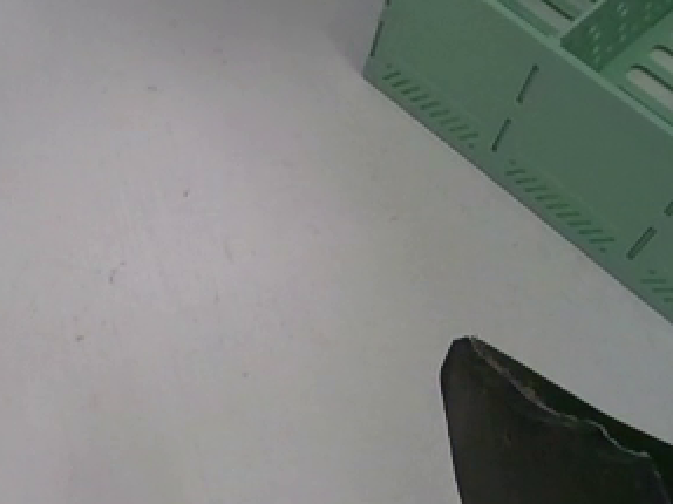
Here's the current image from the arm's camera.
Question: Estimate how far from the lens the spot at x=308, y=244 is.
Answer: That's 42.9 cm.

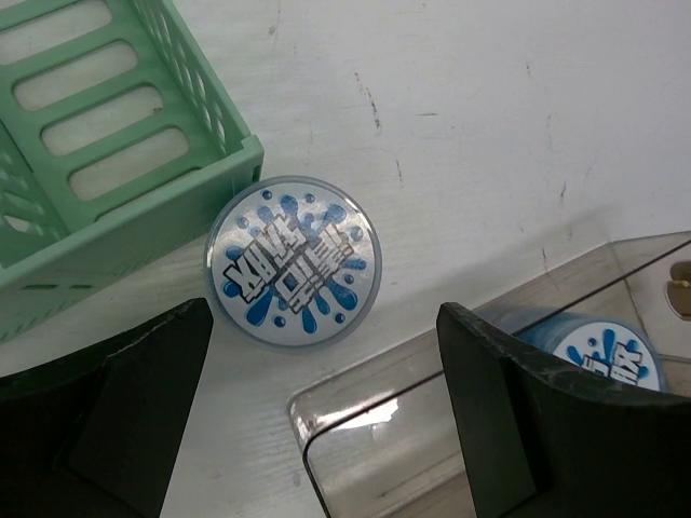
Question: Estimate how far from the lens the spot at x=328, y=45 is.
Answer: That's 22.9 cm.

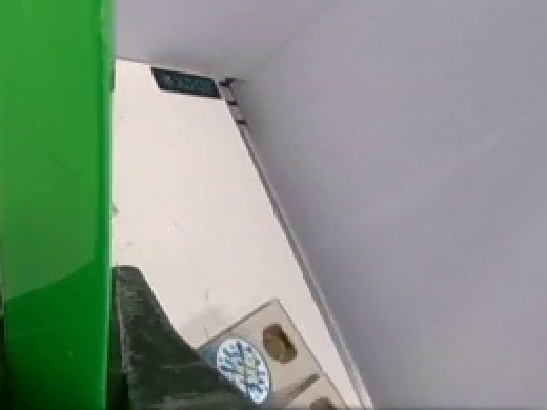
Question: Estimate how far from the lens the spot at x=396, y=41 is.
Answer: That's 97.7 cm.

